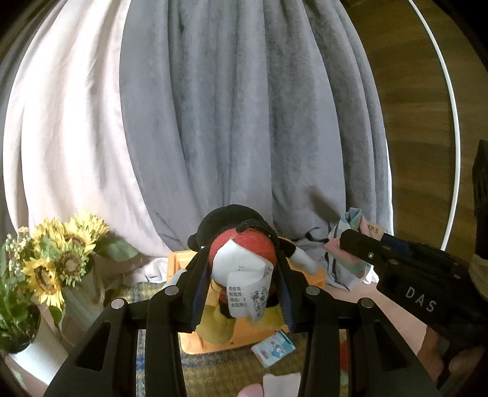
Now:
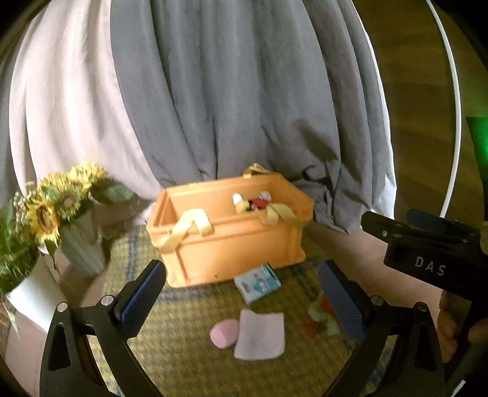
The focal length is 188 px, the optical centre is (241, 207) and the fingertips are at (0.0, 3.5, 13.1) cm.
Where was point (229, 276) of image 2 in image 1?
[245, 342]
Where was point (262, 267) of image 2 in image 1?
[278, 334]
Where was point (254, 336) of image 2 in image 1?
[277, 395]
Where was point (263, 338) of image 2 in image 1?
[284, 396]
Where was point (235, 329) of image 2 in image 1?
[260, 392]
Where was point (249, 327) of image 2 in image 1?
[272, 388]
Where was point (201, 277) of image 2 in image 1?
[217, 343]
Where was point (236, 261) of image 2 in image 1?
[252, 329]
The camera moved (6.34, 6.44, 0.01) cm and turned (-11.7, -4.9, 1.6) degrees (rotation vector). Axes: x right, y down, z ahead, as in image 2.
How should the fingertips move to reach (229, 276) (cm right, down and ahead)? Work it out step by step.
In image 1: (245, 342)
Lens distortion: large, but it has little effect on this depth
With the camera's turn undone = (245, 342) rotated by (11.7, 4.9, -1.6) degrees = (263, 291)
Shift in x = 263 - 229 = 34 px
Pixels from centre = 263 - 241 = 22 px
Depth = (focal length * move right - pixels from centre * move ahead) / shift = (188 * 6.34 - 22 * 0.01) / 34 = (1191.92 - 0.22) / 34 = 1191.7 / 34 = 35.1 cm
Right of the camera ~ -2.3 cm
Down from the camera ~ 13.4 cm
Offset = (right, down, depth) - fingertips = (-2.3, 13.4, 35.1) - (0.0, 3.5, 13.1) = (-2.3, 9.9, 22.0) cm
If I closed now, would that point be between the fingertips? no
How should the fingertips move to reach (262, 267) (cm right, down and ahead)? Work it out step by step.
In image 1: (278, 334)
Lens distortion: too large to triangulate
Depth by eye ~ 32.9 cm
Right of the camera ~ 3.8 cm
Down from the camera ~ 10.8 cm
Offset = (right, down, depth) - fingertips = (3.8, 10.8, 32.9) - (0.0, 3.5, 13.1) = (3.8, 7.3, 19.8) cm
If I closed now, would that point be between the fingertips? no
